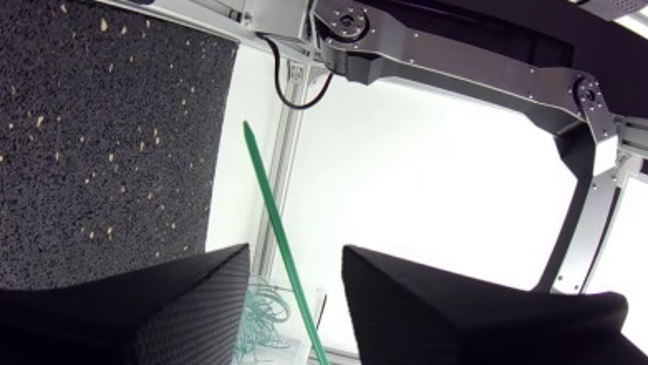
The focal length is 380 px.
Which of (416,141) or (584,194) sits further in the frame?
(416,141)

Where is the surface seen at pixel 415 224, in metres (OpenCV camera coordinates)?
(0.207, 0.097, 0.837)

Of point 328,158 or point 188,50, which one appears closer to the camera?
point 188,50

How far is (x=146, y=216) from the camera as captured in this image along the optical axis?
0.300 m

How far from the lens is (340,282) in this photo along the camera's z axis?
0.891m

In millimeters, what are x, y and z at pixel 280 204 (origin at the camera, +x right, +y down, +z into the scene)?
(-95, 50, 829)

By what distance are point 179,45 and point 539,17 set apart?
2.556 m

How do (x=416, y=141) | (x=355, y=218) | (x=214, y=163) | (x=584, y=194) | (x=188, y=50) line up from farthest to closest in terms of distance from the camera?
1. (x=355, y=218)
2. (x=416, y=141)
3. (x=214, y=163)
4. (x=584, y=194)
5. (x=188, y=50)

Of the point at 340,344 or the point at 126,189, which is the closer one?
the point at 126,189

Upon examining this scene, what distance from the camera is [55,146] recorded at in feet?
0.567

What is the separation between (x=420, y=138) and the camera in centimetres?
79.2

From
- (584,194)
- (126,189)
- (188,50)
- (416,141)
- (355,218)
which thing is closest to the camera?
(126,189)

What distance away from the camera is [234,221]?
0.625m

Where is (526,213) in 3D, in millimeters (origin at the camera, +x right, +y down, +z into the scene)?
(477, 79, 799)

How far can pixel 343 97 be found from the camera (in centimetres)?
79.1

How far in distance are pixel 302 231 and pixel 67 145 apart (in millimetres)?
709

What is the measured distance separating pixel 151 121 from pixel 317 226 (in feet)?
2.040

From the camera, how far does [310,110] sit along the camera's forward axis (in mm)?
804

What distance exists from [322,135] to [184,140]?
49.4 centimetres

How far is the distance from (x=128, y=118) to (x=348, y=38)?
20.5 cm

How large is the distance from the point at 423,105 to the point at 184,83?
57.8 centimetres

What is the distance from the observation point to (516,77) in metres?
0.340

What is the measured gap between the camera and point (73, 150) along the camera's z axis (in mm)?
190
